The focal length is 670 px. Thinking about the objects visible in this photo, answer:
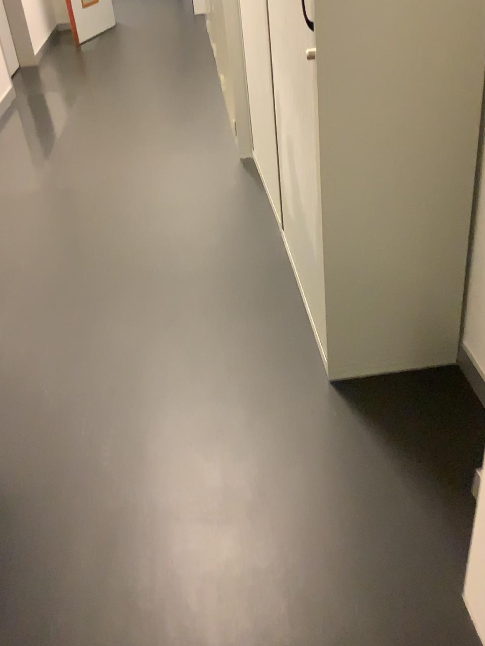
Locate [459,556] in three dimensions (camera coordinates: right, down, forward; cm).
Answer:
(48, 52, 150)

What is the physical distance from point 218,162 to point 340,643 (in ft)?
9.11

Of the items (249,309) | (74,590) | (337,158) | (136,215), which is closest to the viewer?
(74,590)

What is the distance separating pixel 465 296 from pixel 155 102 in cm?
340

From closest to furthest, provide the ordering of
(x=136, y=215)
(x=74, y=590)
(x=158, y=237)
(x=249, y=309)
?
(x=74, y=590) → (x=249, y=309) → (x=158, y=237) → (x=136, y=215)

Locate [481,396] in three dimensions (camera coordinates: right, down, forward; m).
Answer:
(0.66, 0.20, 1.85)

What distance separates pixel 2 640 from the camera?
1437 millimetres

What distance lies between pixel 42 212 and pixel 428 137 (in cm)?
221

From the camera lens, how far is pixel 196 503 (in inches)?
67.0

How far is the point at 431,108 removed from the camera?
161 centimetres

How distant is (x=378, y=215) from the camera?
1.77 meters

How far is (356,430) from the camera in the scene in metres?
1.86

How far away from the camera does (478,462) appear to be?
1722 millimetres

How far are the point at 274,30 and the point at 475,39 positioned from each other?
746 millimetres

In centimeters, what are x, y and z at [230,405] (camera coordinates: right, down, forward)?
(-3, 25, 199)

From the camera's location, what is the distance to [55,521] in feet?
5.55

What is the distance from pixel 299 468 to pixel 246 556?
294 millimetres

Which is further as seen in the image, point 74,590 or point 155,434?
point 155,434

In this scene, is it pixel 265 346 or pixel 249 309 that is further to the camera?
pixel 249 309

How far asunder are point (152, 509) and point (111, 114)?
11.5 ft

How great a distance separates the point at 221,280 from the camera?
2583 millimetres

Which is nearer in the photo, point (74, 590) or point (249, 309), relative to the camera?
point (74, 590)

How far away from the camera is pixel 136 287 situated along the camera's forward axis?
2602 millimetres
